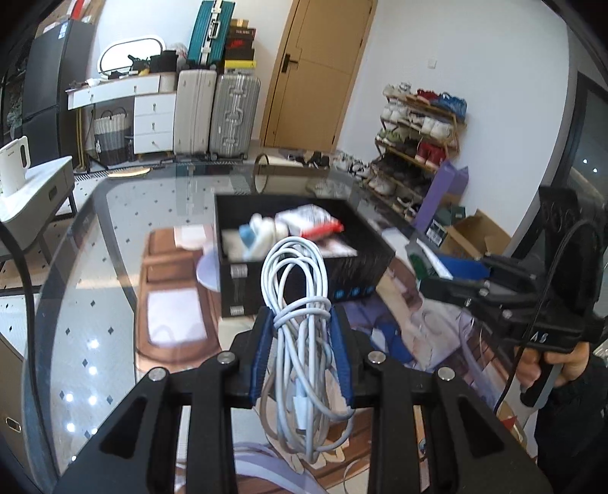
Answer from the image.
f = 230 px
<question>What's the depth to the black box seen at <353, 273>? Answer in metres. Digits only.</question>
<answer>0.229</answer>
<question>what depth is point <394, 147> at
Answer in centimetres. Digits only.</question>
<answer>159.9</answer>
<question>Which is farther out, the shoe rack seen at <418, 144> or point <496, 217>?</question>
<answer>shoe rack seen at <418, 144></answer>
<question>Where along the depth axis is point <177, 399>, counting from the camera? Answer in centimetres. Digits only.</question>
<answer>6.1</answer>
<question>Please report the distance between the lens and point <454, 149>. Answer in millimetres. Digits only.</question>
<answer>1283</answer>
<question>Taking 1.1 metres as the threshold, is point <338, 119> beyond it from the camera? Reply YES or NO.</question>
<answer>YES.</answer>
